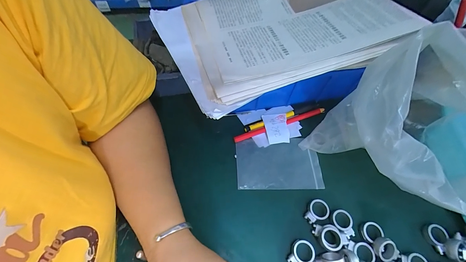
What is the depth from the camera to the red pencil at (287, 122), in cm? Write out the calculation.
Edge pixels: (234, 140), (324, 108)
Actual size across the line of sight ~ 15.5 cm
Apparent size = sqrt((324 - 234)**2 + (140 - 108)**2) = 96 px
Focal length ~ 210 px
Distance = focal length * actual size / apparent size = 210 * 15.5 / 96 = 33.9 cm
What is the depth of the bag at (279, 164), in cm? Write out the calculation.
Edge pixels: (236, 165), (319, 164)
Actual size across the line of sight ~ 12.3 cm
Apparent size = sqrt((319 - 236)**2 + (165 - 164)**2) = 83 px
Distance = focal length * actual size / apparent size = 210 * 12.3 / 83 = 31.1 cm
